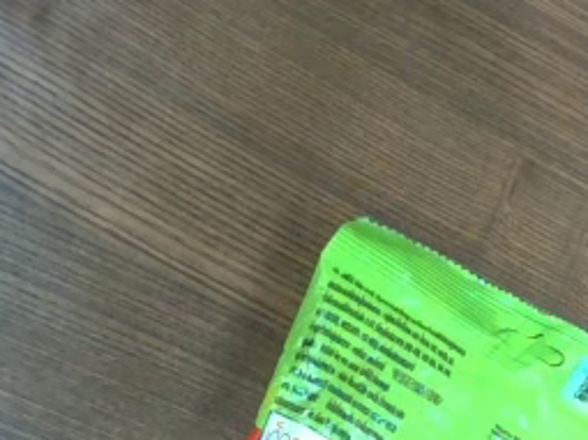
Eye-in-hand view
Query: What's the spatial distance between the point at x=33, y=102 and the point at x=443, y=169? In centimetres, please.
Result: 13.8cm
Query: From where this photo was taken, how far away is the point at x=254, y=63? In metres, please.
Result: 0.260m
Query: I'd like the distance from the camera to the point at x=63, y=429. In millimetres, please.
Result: 218mm
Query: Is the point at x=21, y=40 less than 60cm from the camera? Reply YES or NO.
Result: YES
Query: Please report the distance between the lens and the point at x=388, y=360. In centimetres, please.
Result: 22.7cm
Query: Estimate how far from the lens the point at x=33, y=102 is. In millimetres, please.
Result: 239mm
